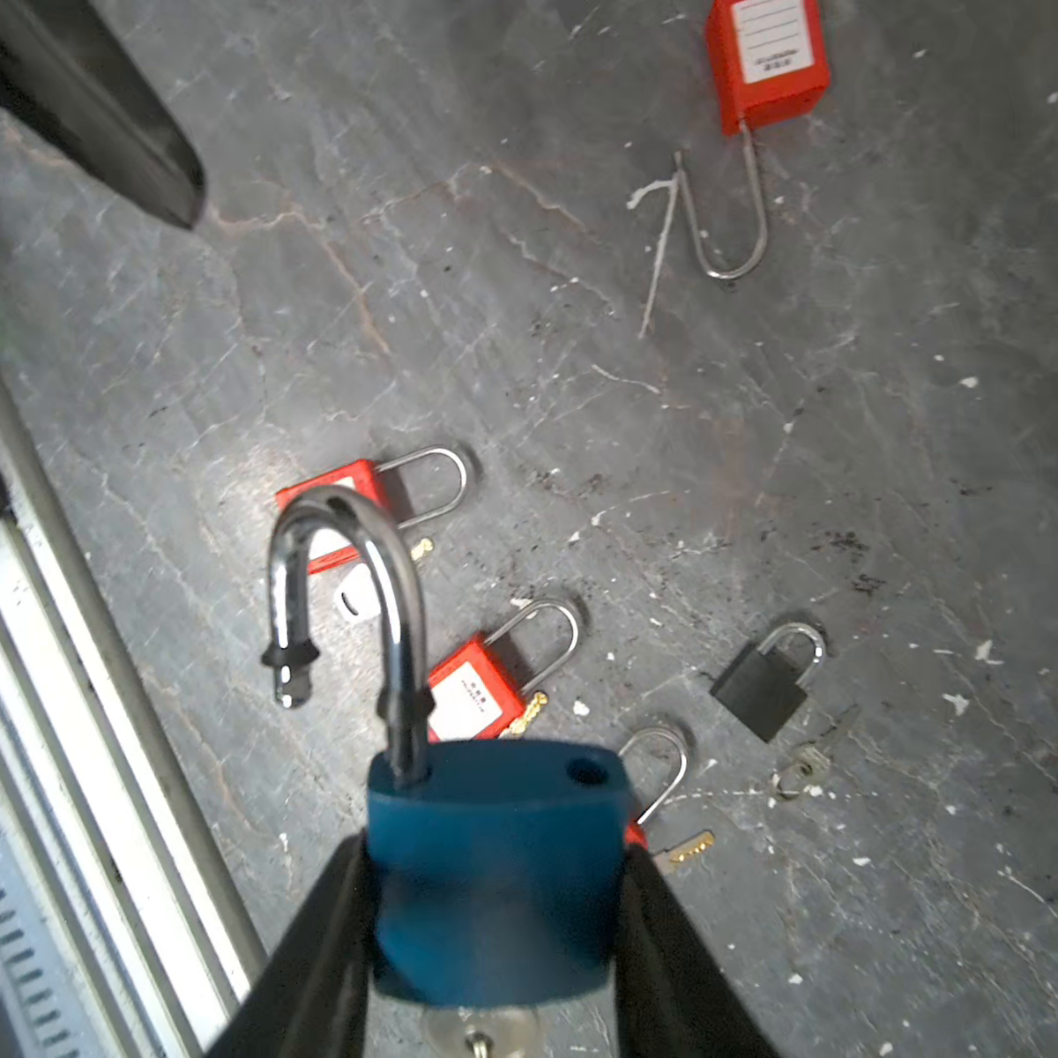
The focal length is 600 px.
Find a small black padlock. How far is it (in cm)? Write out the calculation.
Position in the image: (760, 692)
Endpoints: (746, 646), (805, 699)
Size in the image = sqrt((805 - 746)^2 + (699 - 646)^2) = 79 px
True size: about 3.4 cm
Depth = focal length * true size / size in the image = 600 * 3.4 / 79 = 25.8 cm
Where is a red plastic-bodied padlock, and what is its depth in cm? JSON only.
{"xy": [760, 34], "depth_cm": 24.1}
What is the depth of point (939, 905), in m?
0.273
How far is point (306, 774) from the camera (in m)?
0.296
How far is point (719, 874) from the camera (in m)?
0.281
